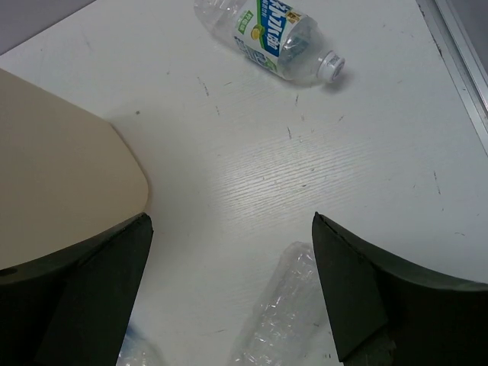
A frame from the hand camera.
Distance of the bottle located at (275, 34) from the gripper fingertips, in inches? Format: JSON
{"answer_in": 10.1}

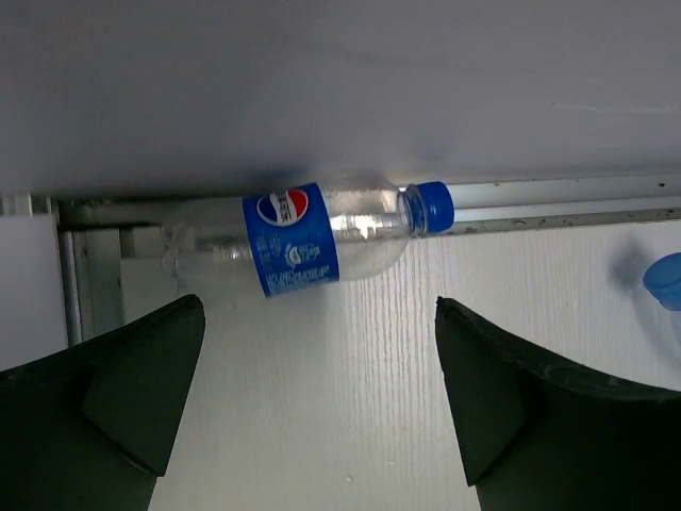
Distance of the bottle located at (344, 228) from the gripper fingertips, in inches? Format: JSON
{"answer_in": 3.5}

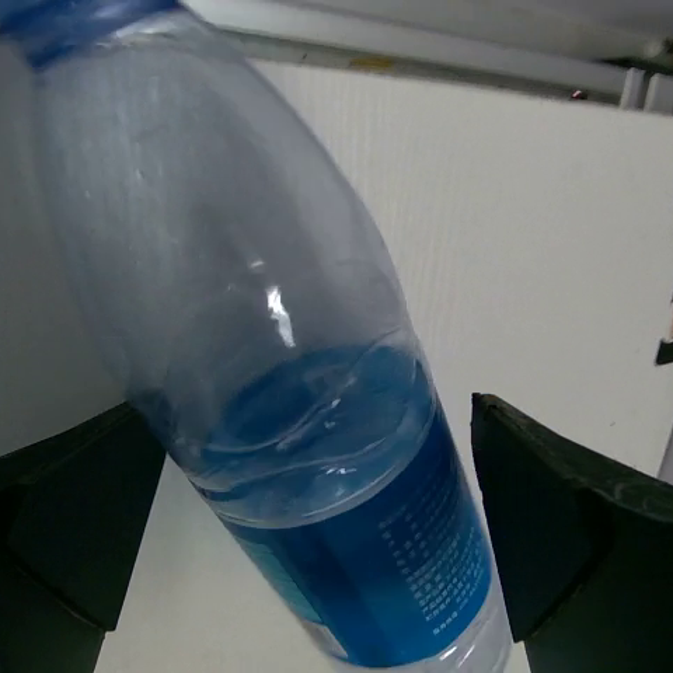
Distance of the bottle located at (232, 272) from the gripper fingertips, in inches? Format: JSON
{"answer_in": 1.7}

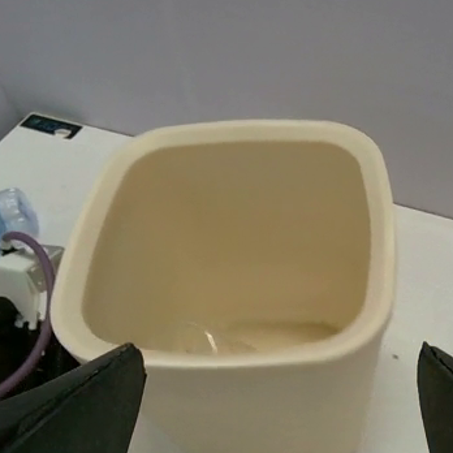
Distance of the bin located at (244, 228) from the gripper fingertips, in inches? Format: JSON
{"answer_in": 12.6}

